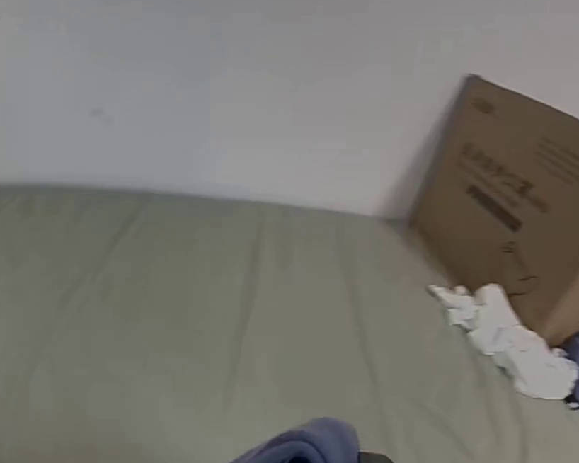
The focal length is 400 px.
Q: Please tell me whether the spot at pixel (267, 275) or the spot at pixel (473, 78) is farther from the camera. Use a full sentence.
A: Between the spot at pixel (267, 275) and the spot at pixel (473, 78), the more distant from the lens is the spot at pixel (473, 78).
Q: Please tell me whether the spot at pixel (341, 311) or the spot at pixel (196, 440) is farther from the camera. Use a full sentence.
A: Between the spot at pixel (341, 311) and the spot at pixel (196, 440), the more distant from the lens is the spot at pixel (341, 311).
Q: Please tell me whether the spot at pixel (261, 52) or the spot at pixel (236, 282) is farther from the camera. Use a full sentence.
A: Between the spot at pixel (261, 52) and the spot at pixel (236, 282), the more distant from the lens is the spot at pixel (261, 52).
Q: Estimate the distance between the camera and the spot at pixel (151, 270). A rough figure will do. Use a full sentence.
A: The spot at pixel (151, 270) is at a depth of 71 centimeters.
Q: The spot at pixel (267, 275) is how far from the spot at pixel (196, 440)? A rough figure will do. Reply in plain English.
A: Straight-line distance, the spot at pixel (196, 440) to the spot at pixel (267, 275): 39 centimeters.
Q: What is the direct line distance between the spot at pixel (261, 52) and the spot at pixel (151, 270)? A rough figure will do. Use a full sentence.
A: The distance of the spot at pixel (261, 52) from the spot at pixel (151, 270) is about 57 centimeters.
